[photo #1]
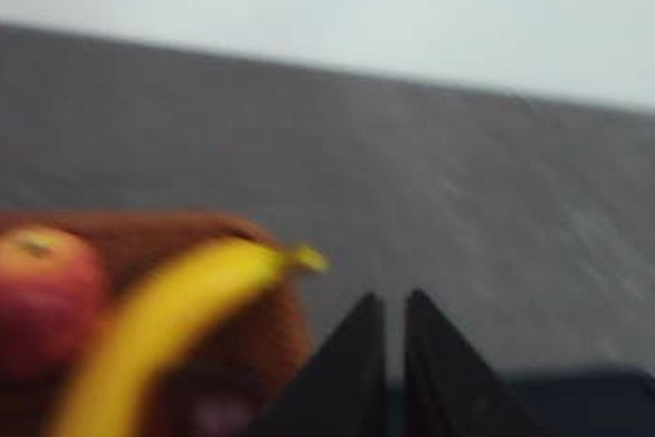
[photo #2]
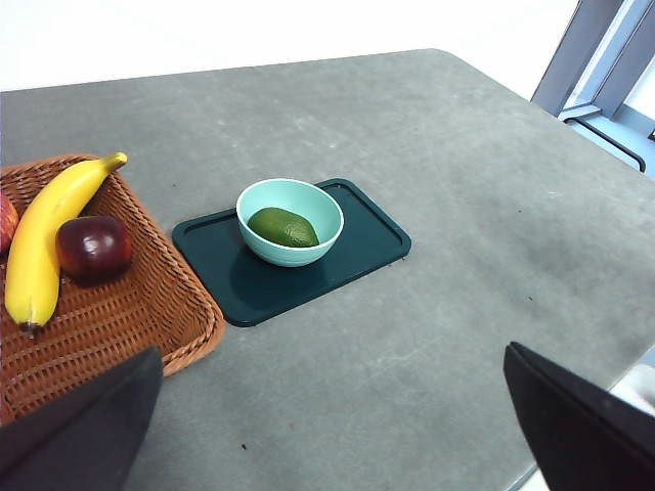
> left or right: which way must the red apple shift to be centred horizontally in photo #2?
right
